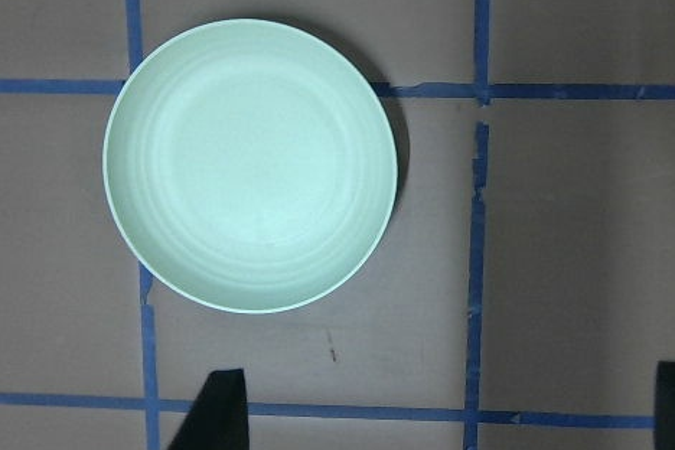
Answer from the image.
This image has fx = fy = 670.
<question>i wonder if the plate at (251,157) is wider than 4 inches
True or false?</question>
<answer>True</answer>
